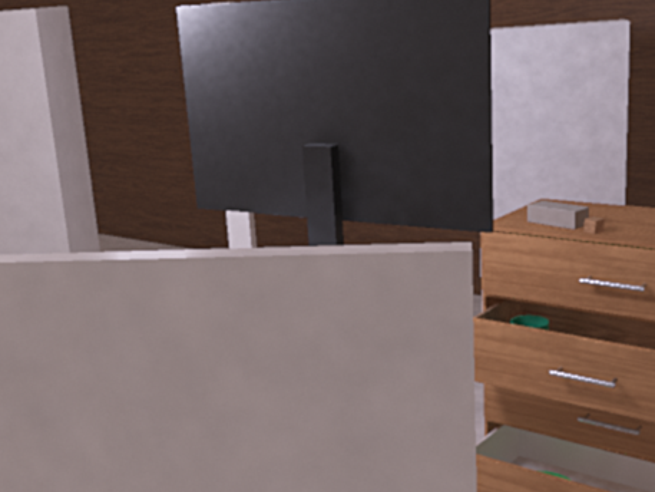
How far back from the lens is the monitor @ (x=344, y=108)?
Around 5.2 ft
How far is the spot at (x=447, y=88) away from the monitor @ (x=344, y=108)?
Around 0.6 ft
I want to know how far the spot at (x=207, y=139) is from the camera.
Around 5.8 ft
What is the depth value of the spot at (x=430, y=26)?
Around 4.8 ft
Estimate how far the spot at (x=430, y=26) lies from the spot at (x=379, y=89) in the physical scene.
Around 0.4 ft
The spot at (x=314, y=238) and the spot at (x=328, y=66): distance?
Around 0.9 ft
